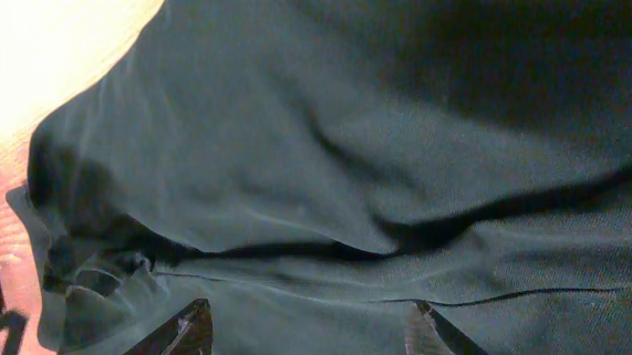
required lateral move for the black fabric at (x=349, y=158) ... right
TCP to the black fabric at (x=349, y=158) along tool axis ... 10.7 centimetres
